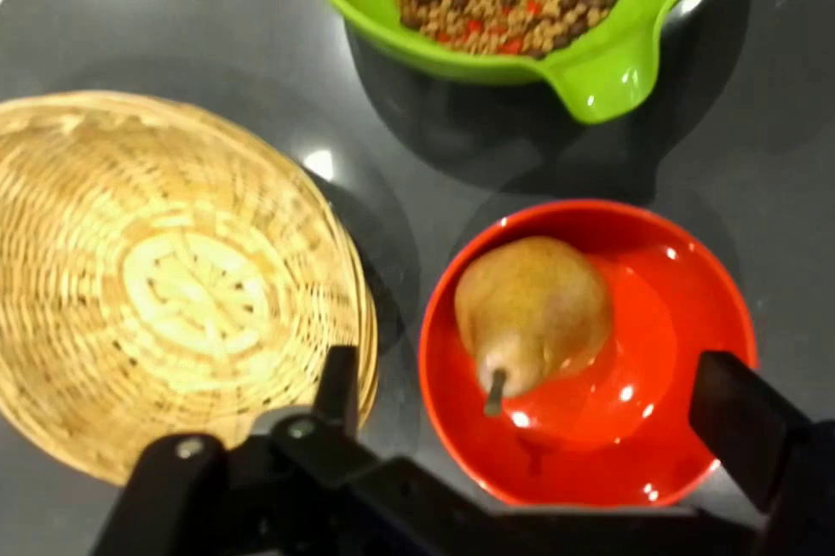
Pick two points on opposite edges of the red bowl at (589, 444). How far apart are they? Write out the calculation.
Real size ≈ 14.1 cm
Opposite edges: (419, 353), (756, 353)
Size in the image = 756 - 419 = 337 px
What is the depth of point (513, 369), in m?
0.218
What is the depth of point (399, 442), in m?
0.337
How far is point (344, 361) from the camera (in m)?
0.144
